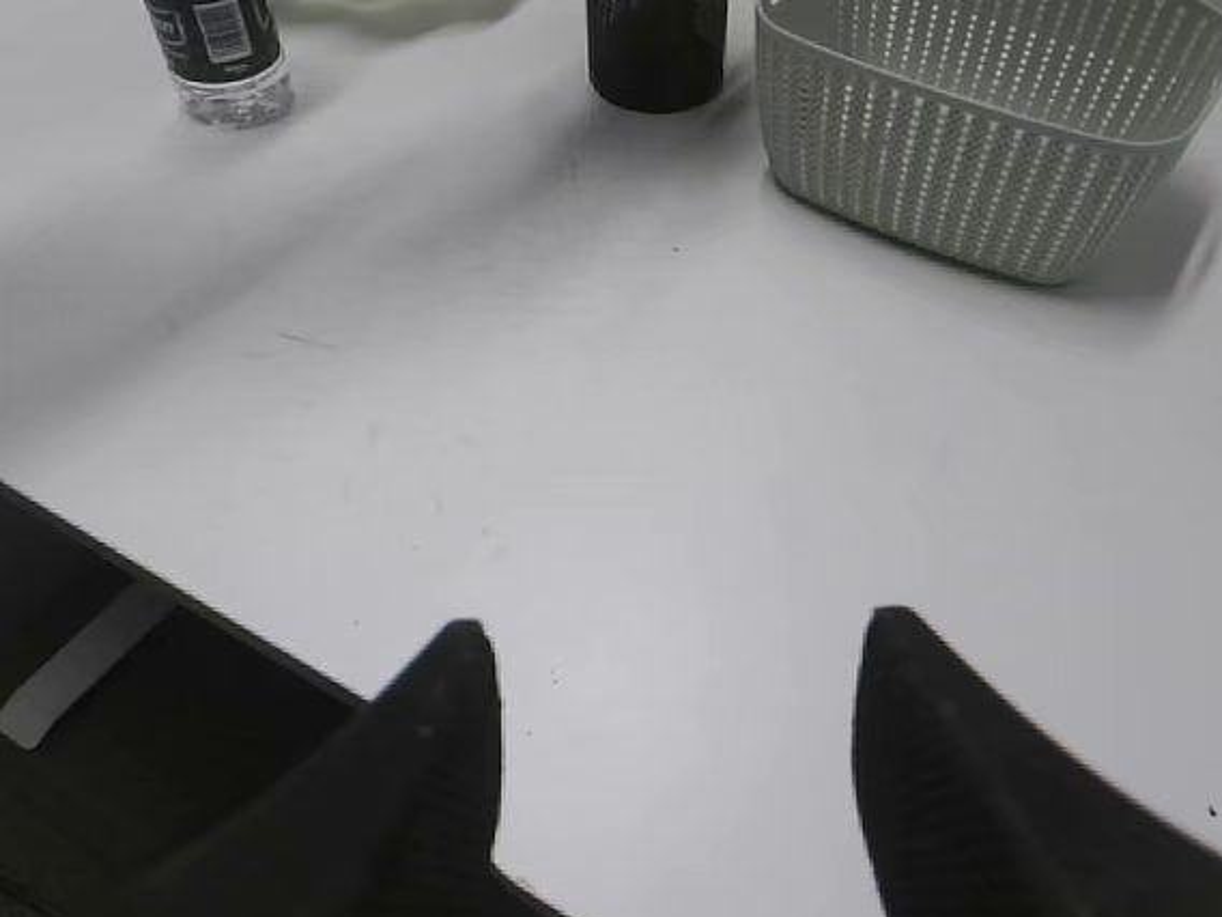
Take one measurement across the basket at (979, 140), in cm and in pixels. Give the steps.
Physical size: about 19.2 cm
Edge pixels: (764, 143), (1190, 143)
Size in pixels = 1190 - 764 = 426 px
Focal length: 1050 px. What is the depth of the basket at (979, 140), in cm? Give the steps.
Depth = focal length * physical size / size in pixels = 1050 * 19.2 / 426 = 47.3 cm
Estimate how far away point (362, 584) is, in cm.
38.8
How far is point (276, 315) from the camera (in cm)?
47.4
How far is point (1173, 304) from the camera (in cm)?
49.1
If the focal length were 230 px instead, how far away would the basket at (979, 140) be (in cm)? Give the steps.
Depth = focal length * physical size / size in pixels = 230 * 19.2 / 426 = 10.4 cm
